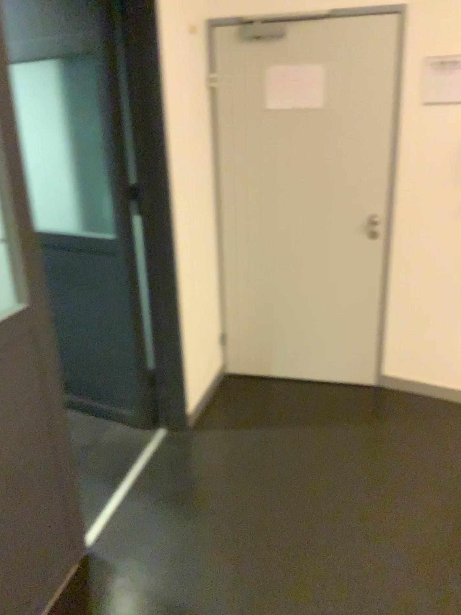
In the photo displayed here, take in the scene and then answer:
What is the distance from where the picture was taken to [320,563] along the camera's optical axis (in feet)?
6.45

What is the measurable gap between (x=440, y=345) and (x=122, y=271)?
176cm

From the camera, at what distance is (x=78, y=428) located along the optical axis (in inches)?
113

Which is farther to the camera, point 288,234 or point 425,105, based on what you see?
point 288,234

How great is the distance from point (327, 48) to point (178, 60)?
0.75 meters

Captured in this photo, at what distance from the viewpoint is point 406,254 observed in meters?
2.87

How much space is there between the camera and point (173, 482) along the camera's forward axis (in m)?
2.42

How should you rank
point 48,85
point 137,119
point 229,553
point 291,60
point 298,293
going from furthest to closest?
point 298,293
point 291,60
point 48,85
point 137,119
point 229,553

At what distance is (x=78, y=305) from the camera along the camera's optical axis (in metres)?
2.73

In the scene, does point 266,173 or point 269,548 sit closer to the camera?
point 269,548

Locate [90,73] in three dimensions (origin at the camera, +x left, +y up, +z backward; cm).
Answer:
(60, 100, -226)

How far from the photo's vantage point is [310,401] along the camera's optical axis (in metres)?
3.06

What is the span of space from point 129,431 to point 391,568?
1.45m

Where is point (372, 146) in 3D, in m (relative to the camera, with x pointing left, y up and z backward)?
(-0.74, 0.84, -2.76)

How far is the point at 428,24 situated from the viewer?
248cm

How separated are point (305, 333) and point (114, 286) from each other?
122cm

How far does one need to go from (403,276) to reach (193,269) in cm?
116

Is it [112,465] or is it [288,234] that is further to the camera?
[288,234]

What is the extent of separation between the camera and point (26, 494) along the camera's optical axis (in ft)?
5.68

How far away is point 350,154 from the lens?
2.80m

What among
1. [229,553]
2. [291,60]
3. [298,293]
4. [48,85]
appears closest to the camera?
[229,553]

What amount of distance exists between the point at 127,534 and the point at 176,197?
5.24 ft

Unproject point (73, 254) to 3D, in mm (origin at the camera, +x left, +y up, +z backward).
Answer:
(779, 262, -2636)
